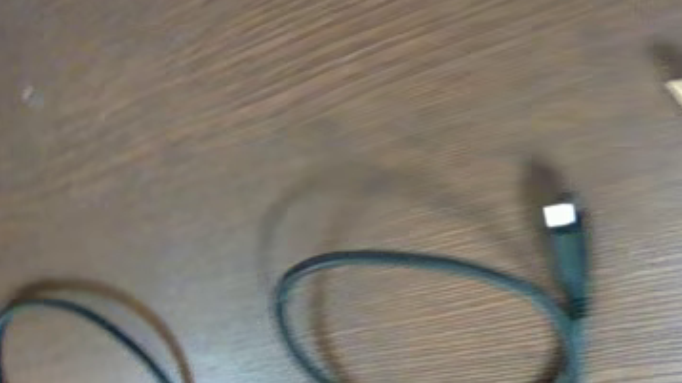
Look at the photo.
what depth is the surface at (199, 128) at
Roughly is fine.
29 cm

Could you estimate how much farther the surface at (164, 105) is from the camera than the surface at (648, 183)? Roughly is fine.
7 cm

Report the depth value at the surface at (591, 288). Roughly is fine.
24 cm

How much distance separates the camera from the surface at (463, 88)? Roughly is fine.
24 cm

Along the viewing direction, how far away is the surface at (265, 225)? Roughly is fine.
29 cm

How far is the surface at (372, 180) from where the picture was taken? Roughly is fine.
26 cm

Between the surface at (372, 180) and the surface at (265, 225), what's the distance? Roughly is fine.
6 cm

